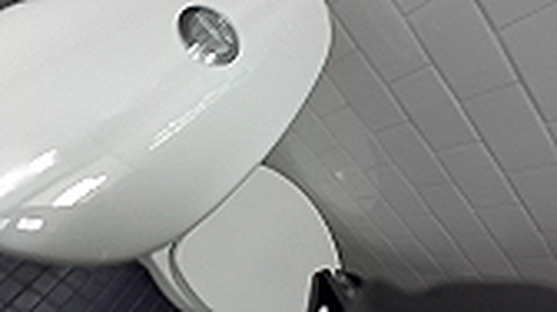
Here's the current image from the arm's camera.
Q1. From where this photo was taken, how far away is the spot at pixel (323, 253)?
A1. Somewhere near 0.765 metres.

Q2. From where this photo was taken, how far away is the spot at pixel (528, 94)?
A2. Somewhere near 0.406 metres.

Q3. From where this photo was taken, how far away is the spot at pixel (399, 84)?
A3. Somewhere near 0.493 metres.

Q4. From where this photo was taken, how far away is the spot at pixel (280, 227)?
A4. Somewhere near 0.700 metres.

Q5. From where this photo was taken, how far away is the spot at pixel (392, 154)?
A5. Somewhere near 0.599 metres.

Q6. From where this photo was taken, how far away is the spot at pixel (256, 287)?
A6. Somewhere near 0.634 metres.

